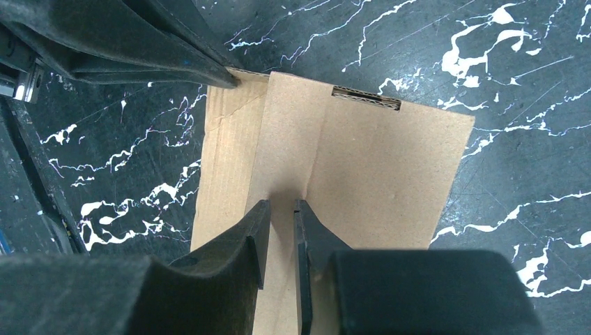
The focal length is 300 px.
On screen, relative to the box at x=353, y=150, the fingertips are lower.
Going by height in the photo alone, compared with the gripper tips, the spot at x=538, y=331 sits lower.
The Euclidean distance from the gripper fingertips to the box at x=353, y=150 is 4.5 centimeters.
